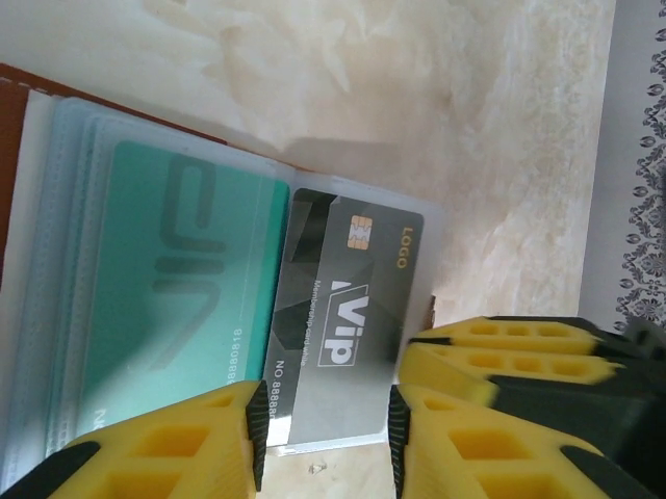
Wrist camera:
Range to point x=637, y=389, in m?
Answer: Roughly 0.106 metres
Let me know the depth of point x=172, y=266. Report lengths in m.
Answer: Roughly 0.105 metres
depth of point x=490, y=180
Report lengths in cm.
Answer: Roughly 27.2 centimetres
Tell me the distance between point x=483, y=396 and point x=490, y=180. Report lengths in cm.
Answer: Roughly 19.1 centimetres
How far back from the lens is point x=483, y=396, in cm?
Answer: Roughly 11.6 centimetres
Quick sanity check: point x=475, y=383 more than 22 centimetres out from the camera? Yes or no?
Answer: No
